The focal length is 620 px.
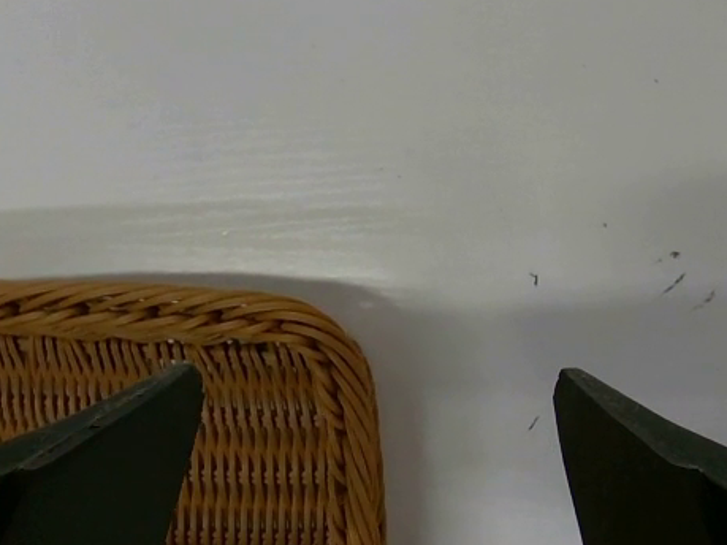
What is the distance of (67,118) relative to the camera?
0.297 metres

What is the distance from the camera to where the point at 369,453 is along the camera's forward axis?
204 millimetres

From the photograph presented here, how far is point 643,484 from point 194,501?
225mm

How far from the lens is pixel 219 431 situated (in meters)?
0.268

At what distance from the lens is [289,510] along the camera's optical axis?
26.4 cm

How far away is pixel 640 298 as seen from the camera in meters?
0.244

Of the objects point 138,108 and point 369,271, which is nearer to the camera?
point 369,271

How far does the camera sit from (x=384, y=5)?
0.269 meters

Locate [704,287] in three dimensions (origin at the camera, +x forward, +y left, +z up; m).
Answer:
(0.239, -0.135, -0.006)

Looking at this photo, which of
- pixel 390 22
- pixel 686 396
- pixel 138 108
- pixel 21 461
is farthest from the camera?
pixel 138 108

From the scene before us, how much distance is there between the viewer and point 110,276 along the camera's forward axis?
0.291 m

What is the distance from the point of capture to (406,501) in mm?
260

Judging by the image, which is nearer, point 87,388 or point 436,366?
point 436,366

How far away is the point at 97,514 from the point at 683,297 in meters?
0.223

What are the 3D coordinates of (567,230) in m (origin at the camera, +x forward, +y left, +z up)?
(0.251, -0.083, 0.017)

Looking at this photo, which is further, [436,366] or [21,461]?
[436,366]

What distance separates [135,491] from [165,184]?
0.196 meters

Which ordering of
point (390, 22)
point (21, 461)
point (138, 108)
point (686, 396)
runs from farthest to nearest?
point (138, 108), point (390, 22), point (686, 396), point (21, 461)

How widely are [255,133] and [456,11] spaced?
0.100 metres

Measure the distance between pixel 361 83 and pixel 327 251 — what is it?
0.241ft

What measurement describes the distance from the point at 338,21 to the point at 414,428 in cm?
17.8

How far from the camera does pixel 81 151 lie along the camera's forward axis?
296 mm

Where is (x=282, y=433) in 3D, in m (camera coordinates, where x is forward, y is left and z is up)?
(0.263, 0.034, -0.068)
